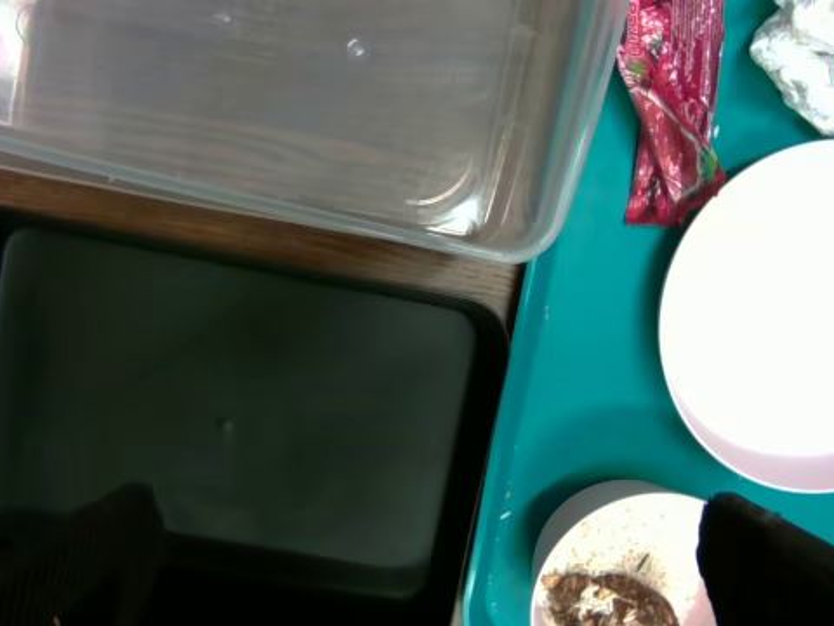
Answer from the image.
1. Where does the small white tissue located at column 822, row 33 sit, left or right, with respect to the gripper?
right
2. How far do the arm's fingertips sit from the black tray located at column 270, row 390?
227 millimetres
3. remaining TCP advance to the small white tissue located at column 822, row 33?
231 millimetres
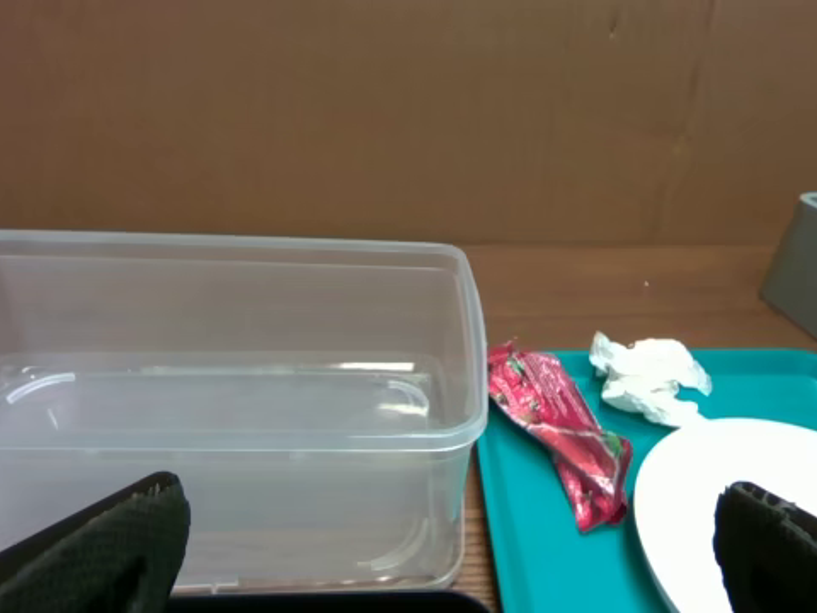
4. Where does the small white tissue located at column 651, row 366 sit, left or right, with respect to the gripper?
right
5. How far do the arm's fingertips sit from the teal tray located at column 567, row 571?
212 millimetres
6. remaining TCP advance to the small white tissue located at column 651, row 366?
254 millimetres
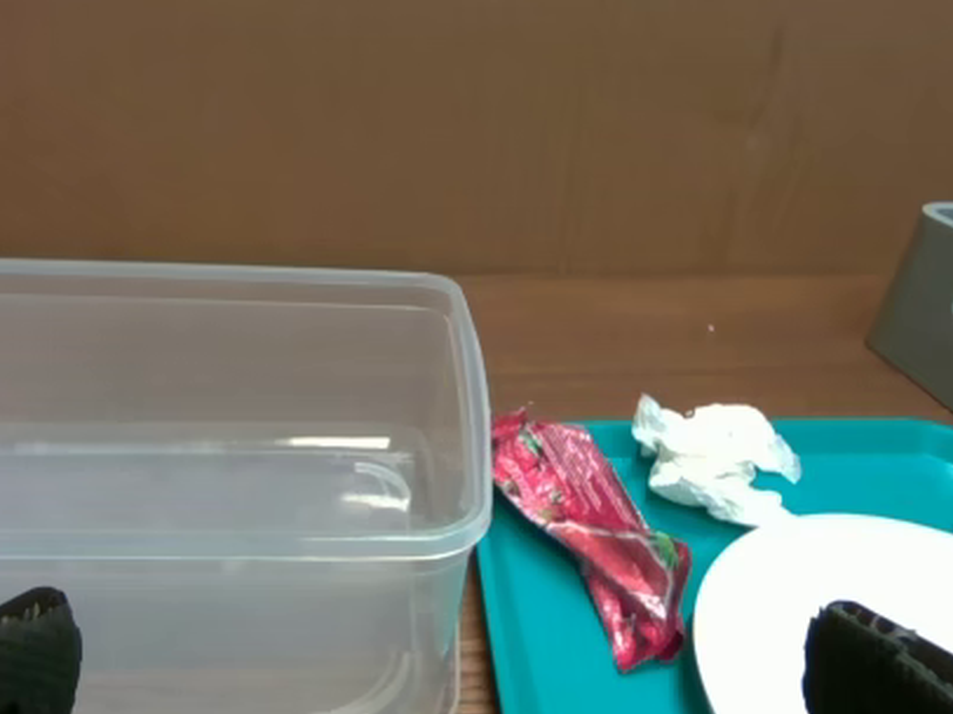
7. Where does the small white tissue located at column 712, row 445 sit, left or right, with respect to the gripper?
right
8. remaining TCP advance to the small white tissue located at column 712, row 445?
252 millimetres
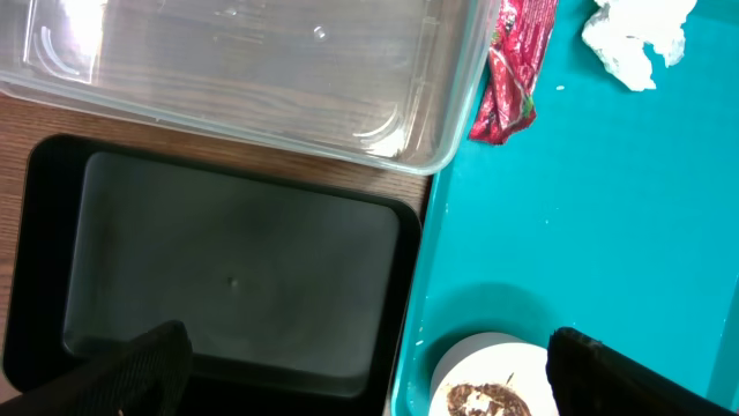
9. Where does the small white tissue located at column 629, row 23 sit, left or right, with respect to the gripper?
right
10. remaining TCP advance to the teal tray located at column 581, row 238?
202 millimetres
